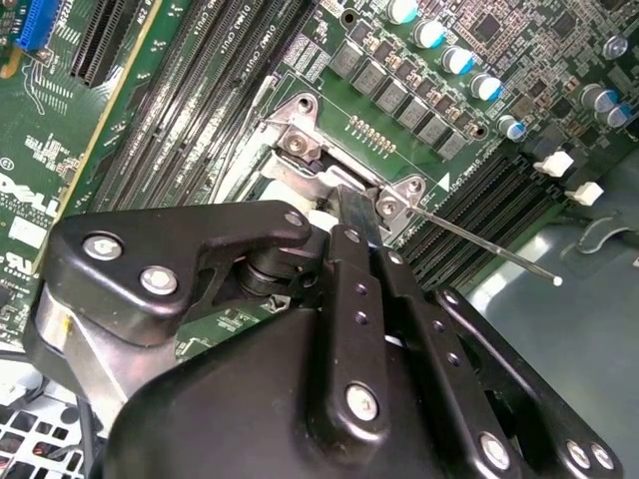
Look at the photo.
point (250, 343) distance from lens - 7.1 cm.
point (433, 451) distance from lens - 6.8 cm.
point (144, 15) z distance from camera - 13.0 cm.
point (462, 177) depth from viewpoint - 16.4 cm.
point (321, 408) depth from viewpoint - 6.0 cm.
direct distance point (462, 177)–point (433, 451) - 12.1 cm.
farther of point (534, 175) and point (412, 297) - Point (534, 175).
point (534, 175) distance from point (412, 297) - 8.4 cm.
